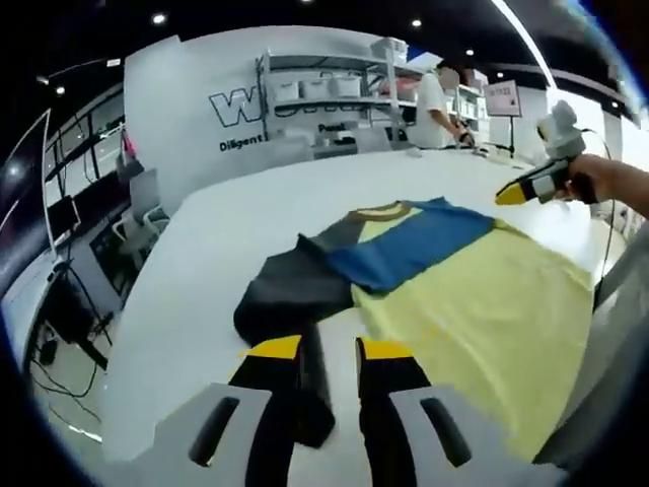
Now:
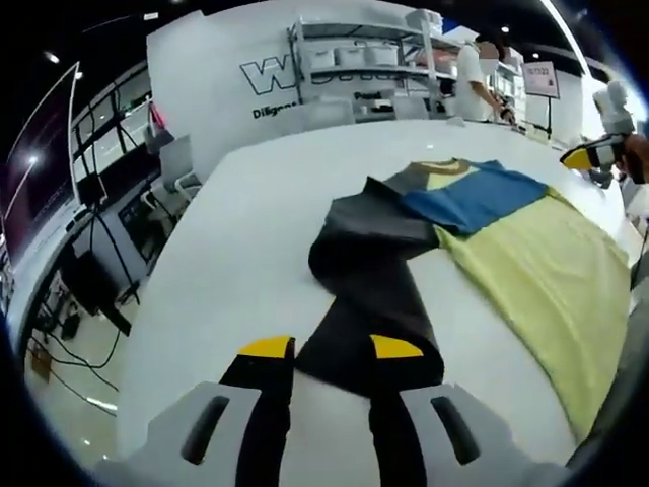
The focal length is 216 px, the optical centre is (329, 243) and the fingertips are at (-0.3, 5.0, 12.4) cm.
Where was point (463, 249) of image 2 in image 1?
[373, 309]
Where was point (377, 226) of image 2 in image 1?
[292, 293]
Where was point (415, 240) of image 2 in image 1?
[327, 303]
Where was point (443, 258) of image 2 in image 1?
[355, 318]
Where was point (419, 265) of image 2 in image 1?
[329, 326]
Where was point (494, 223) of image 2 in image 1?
[420, 274]
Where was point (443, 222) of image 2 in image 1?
[360, 282]
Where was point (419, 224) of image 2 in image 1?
[336, 285]
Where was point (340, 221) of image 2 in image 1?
[258, 289]
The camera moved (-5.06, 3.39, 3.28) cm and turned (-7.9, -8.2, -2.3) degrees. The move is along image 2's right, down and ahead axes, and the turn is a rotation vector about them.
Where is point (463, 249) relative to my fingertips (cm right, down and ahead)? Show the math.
In image 1: (373, 309)
Lens distortion: too large to triangulate
Depth ≈ 17.0 cm
Right of the camera ≈ 12.3 cm
Down from the camera ≈ 0.5 cm
From the fingertips = (right, down, depth) - fingertips = (12.3, 0.5, 17.0) - (-0.3, 5.0, 12.4) = (12.6, -4.5, 4.6) cm
Between the fingers? no
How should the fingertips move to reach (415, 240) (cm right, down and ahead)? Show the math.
In image 1: (327, 303)
Lens distortion: too large to triangulate
Depth ≈ 17.6 cm
Right of the camera ≈ 7.4 cm
Down from the camera ≈ -0.2 cm
From the fingertips = (right, down, depth) - fingertips = (7.4, -0.2, 17.6) - (-0.3, 5.0, 12.4) = (7.7, -5.2, 5.2) cm
Between the fingers? no
